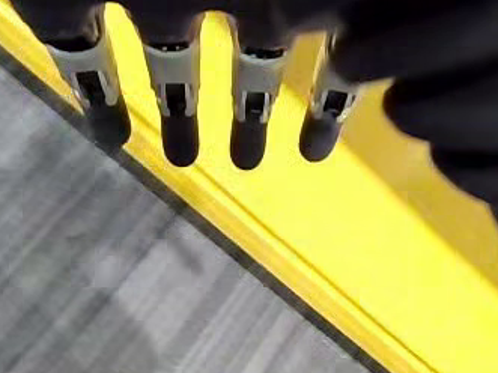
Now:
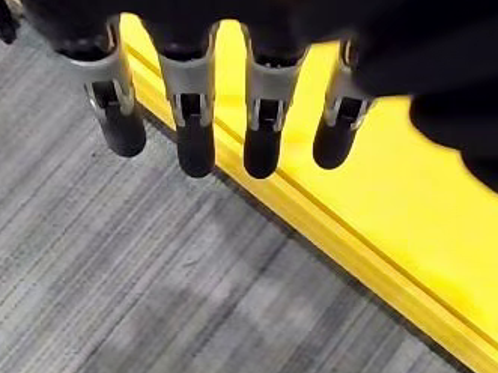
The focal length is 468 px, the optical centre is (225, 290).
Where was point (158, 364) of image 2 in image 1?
[41, 341]
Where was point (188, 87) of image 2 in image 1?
moved
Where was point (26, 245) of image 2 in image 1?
out of view
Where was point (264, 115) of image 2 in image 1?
moved
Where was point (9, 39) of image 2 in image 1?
out of view
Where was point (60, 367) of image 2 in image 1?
out of view
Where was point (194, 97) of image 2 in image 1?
moved
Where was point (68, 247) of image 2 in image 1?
out of view
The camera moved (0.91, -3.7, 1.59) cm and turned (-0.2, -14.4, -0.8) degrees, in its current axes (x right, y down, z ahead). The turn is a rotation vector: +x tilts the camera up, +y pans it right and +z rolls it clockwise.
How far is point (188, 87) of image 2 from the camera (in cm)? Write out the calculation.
In image 1: it moved, so can't triangulate
Depth ≈ 14.9 cm
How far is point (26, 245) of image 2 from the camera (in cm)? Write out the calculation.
In image 1: out of view, so can't triangulate
Depth ≈ 62.2 cm
